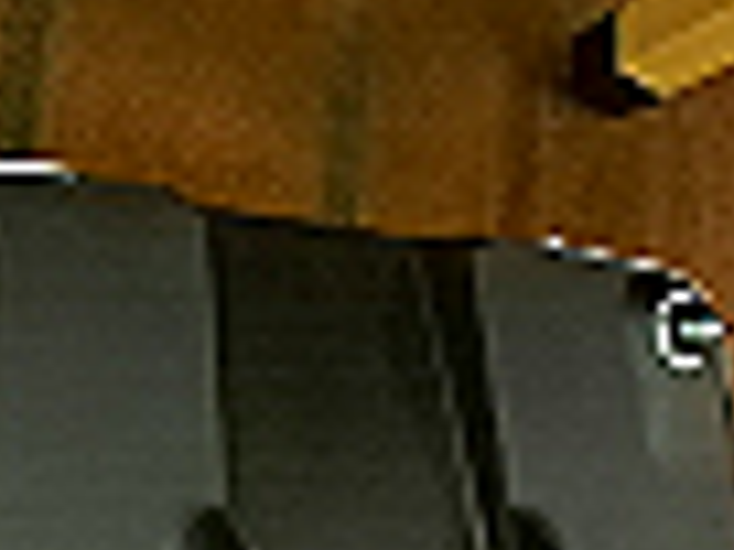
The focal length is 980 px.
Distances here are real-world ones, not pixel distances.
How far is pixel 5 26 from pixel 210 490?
498mm

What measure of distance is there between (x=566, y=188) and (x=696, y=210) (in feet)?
0.672

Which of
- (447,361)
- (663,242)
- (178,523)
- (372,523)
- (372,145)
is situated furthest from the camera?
(663,242)

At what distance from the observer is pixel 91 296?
0.499 meters

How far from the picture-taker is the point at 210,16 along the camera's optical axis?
925mm

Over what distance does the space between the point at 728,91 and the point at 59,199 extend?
3.439 feet

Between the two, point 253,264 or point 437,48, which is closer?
point 253,264

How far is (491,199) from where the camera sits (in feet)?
3.526

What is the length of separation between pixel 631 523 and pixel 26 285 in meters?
0.415

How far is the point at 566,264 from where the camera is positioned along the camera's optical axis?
0.693m

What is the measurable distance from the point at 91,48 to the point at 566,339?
18.70 inches

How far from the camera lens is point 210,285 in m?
0.537

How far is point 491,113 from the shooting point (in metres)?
1.102

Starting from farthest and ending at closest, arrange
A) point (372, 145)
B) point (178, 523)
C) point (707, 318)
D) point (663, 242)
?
point (663, 242)
point (372, 145)
point (707, 318)
point (178, 523)

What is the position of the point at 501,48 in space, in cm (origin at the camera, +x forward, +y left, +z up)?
(113.1, -14.3, 24.8)

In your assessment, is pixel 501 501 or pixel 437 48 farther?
pixel 437 48

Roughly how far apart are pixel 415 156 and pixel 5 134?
42.5 centimetres

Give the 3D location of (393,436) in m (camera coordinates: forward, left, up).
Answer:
(0.608, -0.015, -0.100)

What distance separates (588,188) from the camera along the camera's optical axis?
1.160 m

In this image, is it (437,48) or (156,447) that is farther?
(437,48)

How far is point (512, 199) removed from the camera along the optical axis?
1092 mm

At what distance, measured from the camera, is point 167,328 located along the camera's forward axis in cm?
51.4

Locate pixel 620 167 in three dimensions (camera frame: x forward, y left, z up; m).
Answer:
(1.196, -0.285, 0.122)
